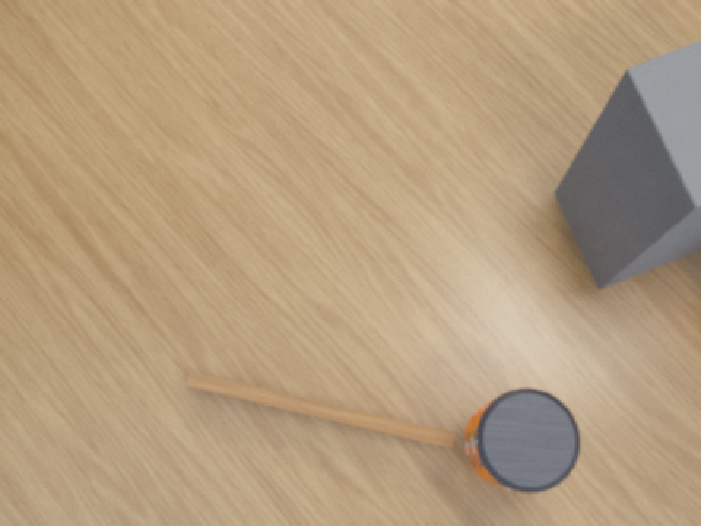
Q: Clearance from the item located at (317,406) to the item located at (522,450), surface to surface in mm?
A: 8
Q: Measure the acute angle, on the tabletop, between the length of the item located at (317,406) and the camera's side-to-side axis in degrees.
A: 13
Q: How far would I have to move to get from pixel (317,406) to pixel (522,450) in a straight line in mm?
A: 177
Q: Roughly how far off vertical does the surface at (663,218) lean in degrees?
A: 0
